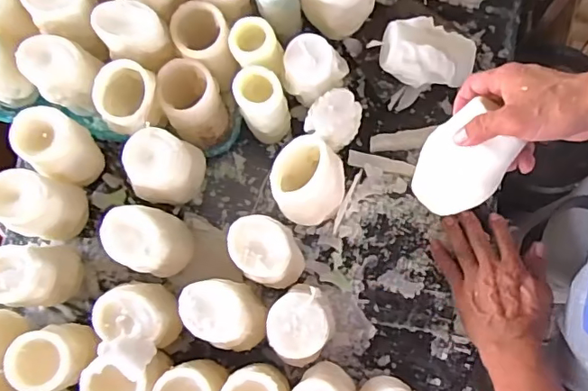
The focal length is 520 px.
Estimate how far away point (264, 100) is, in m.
0.578
